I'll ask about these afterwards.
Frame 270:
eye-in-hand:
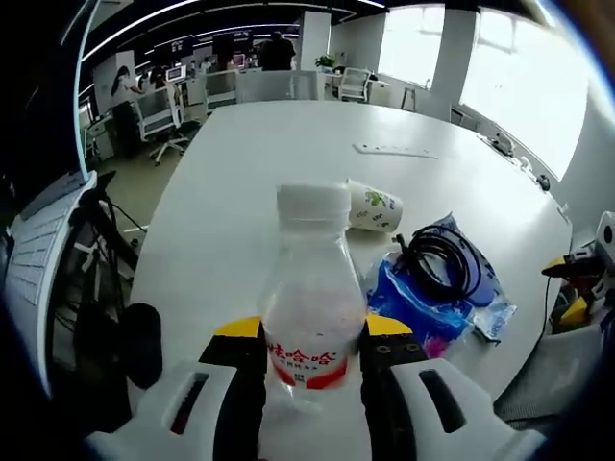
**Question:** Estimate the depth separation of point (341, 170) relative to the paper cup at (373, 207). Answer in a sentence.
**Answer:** The depth gap between the paper cup at (373, 207) and the farther point (341, 170) is 14.8 cm.

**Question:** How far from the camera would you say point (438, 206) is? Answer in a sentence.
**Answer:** The photo places point (438, 206) at a depth of 35.2 cm.

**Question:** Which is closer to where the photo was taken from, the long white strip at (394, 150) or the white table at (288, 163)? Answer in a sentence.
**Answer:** When the long white strip at (394, 150) and the white table at (288, 163) are compared by distance to the camera, the closer is the white table.

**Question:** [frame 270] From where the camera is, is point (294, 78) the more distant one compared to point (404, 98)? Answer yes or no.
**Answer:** No.

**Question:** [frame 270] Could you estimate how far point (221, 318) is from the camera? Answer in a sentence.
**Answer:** In camera coordinates, point (221, 318) has a depth of 18.7 cm.

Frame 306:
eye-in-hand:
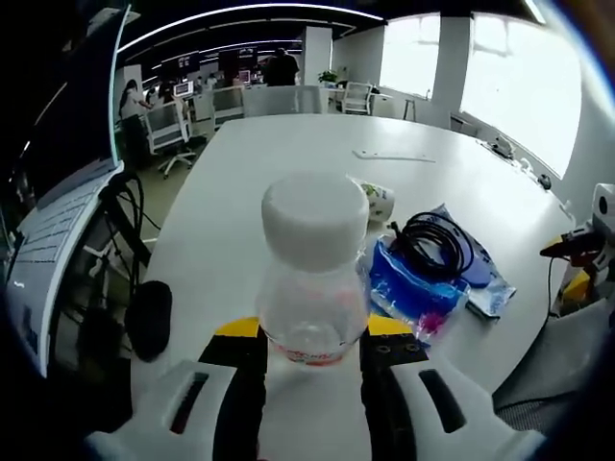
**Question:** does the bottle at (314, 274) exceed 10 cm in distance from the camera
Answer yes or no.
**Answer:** No.

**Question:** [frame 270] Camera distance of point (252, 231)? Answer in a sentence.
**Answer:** Point (252, 231) lies at roughly 27.2 cm from the camera.

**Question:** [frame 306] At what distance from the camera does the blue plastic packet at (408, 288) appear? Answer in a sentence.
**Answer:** The estimated depth of the blue plastic packet at (408, 288) from the camera is 20.2 cm.

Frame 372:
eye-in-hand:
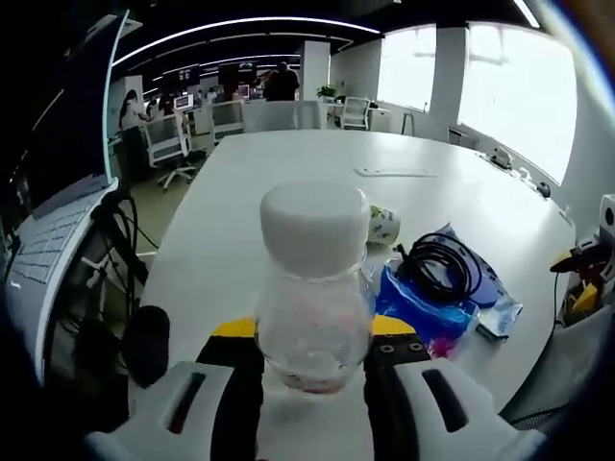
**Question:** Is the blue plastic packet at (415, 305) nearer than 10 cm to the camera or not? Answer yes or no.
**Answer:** No.

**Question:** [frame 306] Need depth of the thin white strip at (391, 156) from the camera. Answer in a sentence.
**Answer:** The thin white strip at (391, 156) has a depth from the camera of 54.4 cm.

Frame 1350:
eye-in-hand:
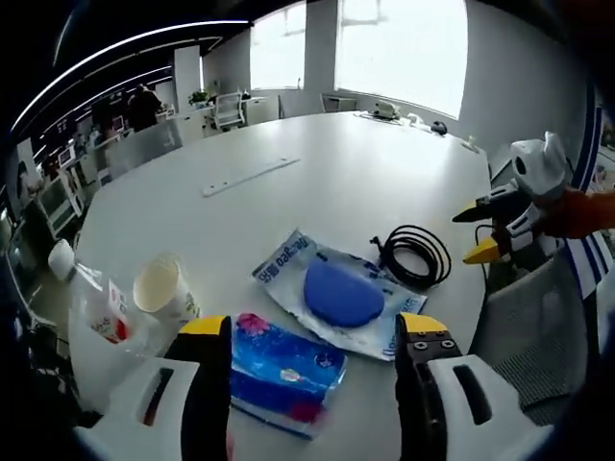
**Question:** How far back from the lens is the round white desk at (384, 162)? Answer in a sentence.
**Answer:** The distance between the lens and the round white desk at (384, 162) is 61.3 cm.

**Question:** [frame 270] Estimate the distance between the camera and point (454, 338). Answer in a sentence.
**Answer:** Relative to the camera, point (454, 338) sits at a depth of 15.1 cm.

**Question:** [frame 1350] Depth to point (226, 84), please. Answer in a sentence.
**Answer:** Point (226, 84) lies at roughly 409.7 cm from the camera.

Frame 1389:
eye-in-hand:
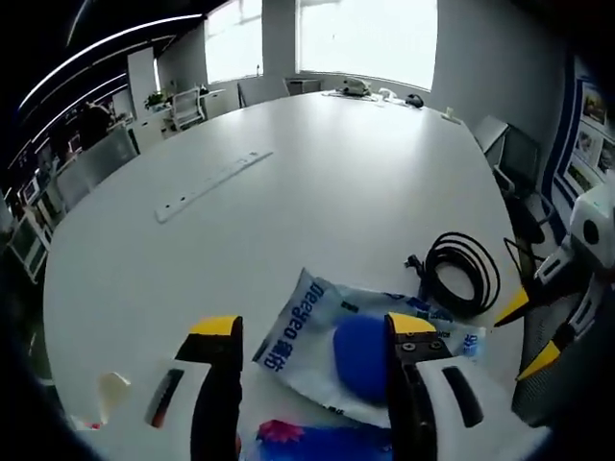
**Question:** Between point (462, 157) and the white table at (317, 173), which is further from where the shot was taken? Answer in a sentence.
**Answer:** Checking the white table at (317, 173) against point (462, 157), the farther from the camera turns out to be point (462, 157).

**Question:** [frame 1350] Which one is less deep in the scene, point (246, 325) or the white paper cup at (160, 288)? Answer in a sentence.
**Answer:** Between the white paper cup at (160, 288) and point (246, 325), the nearer to the camera turns out to be the white paper cup at (160, 288).

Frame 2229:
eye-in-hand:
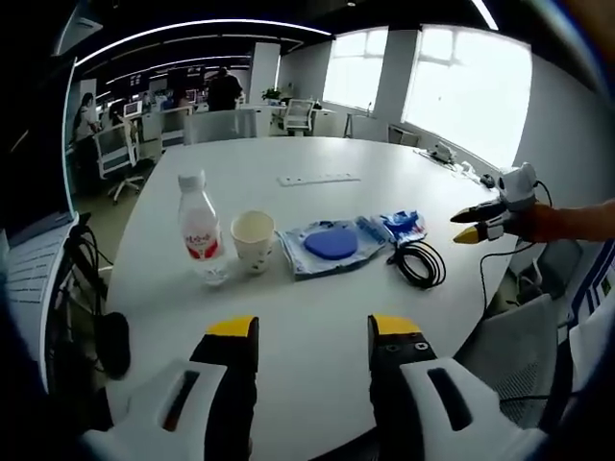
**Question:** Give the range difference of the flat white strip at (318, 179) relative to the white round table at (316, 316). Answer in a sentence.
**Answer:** Along the depth axis, the flat white strip at (318, 179) lies beyond the white round table at (316, 316) by 36.7 cm.

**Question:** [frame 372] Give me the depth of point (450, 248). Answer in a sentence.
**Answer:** Point (450, 248) appears at a camera distance of 26.1 cm.

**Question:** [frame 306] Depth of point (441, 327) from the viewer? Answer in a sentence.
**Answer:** The camera sees point (441, 327) at a depth of 18.4 cm.

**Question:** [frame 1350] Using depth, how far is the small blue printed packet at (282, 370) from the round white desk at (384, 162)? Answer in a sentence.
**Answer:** Going straight from the small blue printed packet at (282, 370) to the round white desk at (384, 162) covers 63.0 cm.

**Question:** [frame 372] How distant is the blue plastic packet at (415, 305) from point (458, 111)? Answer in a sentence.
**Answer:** Between point (458, 111) and the blue plastic packet at (415, 305), the distance is 314.5 cm.

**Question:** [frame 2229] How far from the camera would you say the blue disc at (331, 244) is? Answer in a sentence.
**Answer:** The estimated depth of the blue disc at (331, 244) from the camera is 38.4 cm.

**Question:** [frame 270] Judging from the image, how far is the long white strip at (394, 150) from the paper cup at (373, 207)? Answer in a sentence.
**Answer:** A string stretched from the long white strip at (394, 150) to the paper cup at (373, 207) would measure 35.2 cm.

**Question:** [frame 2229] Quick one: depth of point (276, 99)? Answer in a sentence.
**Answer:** Point (276, 99) has a depth from the camera of 311.0 cm.

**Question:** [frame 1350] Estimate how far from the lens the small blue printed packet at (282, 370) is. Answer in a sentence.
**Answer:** From where the picture was taken, the small blue printed packet at (282, 370) is about 16.7 cm away.

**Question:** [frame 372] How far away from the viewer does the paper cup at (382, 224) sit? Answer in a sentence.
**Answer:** Judging by eye, the paper cup at (382, 224) is 27.2 cm from the camera.

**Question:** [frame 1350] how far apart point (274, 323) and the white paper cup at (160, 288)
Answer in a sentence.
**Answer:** The actual distance between point (274, 323) and the white paper cup at (160, 288) is close to 13.7 cm.

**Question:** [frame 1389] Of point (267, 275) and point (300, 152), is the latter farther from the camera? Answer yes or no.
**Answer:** Yes.

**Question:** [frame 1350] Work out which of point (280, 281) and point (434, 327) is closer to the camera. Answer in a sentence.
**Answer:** The nearer to the camera, of point (280, 281) and point (434, 327), is point (434, 327).

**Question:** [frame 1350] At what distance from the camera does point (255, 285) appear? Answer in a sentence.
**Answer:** Looking through the camera, point (255, 285) is about 26.0 cm away.

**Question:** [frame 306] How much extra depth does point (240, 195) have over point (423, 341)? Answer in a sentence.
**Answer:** Along the depth axis, point (240, 195) lies beyond point (423, 341) by 18.4 cm.

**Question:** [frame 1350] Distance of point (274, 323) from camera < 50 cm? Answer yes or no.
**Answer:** Yes.

